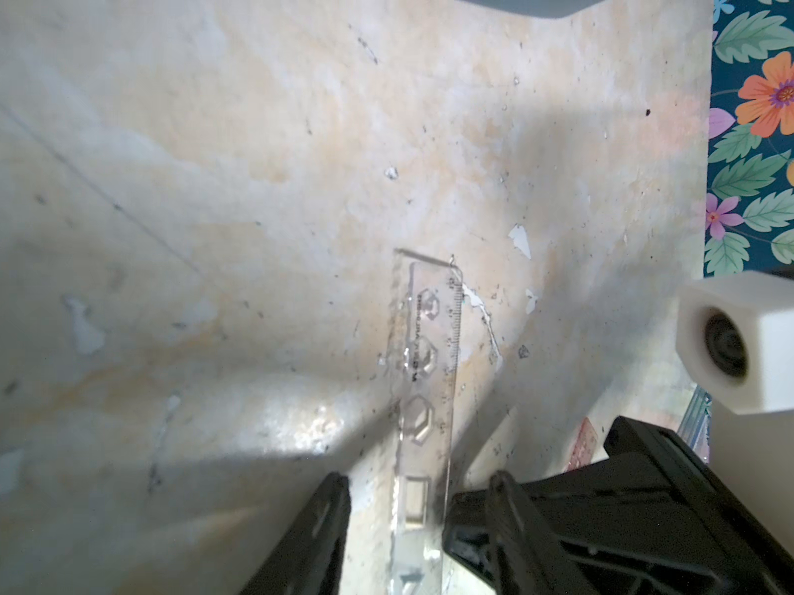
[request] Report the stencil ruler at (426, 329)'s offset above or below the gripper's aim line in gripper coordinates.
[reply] up by 3.3cm
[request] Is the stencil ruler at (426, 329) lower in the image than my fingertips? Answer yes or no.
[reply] no
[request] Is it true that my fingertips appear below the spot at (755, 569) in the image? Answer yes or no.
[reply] no
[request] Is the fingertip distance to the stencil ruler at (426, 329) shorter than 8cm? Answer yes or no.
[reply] yes
